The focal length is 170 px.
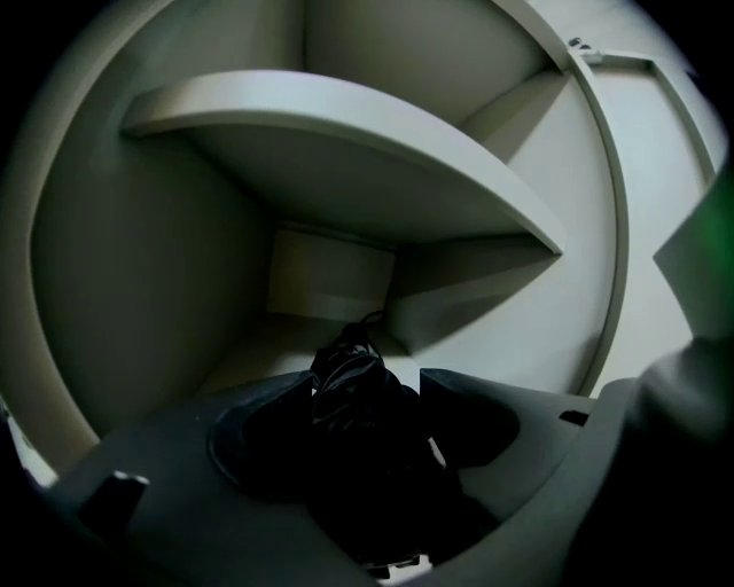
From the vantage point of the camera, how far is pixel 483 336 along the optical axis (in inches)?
6.68

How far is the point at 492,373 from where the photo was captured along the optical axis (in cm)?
14.8

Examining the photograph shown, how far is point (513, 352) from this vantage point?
0.433 ft

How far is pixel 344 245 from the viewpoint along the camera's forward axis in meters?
0.40

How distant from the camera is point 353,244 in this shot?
1.326 feet

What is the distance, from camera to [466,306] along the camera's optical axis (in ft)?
0.66

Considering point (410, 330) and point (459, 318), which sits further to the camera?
point (410, 330)

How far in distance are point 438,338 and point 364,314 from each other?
236mm

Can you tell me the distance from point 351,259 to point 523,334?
0.36 metres

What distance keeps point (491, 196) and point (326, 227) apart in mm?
338

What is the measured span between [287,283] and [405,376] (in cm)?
32.0

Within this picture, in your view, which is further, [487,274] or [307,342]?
[307,342]

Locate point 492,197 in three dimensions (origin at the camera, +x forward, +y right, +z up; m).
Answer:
(0.062, 0.057, 0.042)

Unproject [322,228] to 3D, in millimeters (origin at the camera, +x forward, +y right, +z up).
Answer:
(363, -97, 138)

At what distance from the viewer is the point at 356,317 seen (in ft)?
1.46

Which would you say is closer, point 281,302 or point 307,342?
point 307,342

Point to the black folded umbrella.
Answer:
[358, 394]

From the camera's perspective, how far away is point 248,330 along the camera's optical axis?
28.6 centimetres
